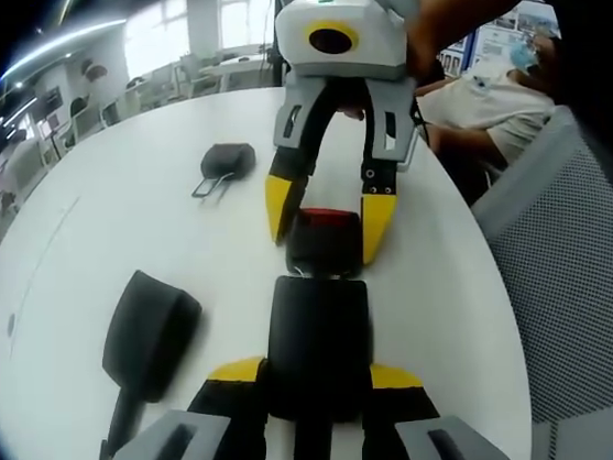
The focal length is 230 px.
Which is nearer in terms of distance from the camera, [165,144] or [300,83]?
[300,83]

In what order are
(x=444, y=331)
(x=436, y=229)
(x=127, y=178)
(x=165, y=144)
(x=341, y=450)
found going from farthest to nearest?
(x=165, y=144) > (x=127, y=178) > (x=436, y=229) > (x=444, y=331) > (x=341, y=450)

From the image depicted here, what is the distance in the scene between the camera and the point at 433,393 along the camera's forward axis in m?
0.10

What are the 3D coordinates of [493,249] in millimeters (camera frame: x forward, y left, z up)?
(188, -198, -15)

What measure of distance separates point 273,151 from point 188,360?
0.818 feet

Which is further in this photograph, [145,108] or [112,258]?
[145,108]

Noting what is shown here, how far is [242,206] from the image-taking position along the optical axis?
211 millimetres

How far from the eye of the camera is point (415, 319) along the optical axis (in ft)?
0.45

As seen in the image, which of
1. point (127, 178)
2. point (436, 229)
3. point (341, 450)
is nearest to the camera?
point (341, 450)

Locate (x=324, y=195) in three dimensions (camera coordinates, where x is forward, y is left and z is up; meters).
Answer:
(0.222, -0.017, 0.033)

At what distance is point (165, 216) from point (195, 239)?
0.183 ft

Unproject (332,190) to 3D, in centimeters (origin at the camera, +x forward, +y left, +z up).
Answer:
(22.7, -2.6, 3.9)

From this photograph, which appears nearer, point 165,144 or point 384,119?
point 384,119

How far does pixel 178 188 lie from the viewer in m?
0.23

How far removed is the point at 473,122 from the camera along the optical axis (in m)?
0.54

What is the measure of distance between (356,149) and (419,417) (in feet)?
0.97

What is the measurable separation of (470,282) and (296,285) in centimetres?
14.8

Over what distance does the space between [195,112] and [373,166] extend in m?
0.48

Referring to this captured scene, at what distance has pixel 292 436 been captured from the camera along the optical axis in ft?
0.29

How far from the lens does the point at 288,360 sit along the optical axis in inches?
3.57

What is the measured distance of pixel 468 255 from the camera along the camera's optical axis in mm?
174

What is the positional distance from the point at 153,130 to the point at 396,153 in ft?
1.65

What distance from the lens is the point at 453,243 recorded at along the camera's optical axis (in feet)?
0.60
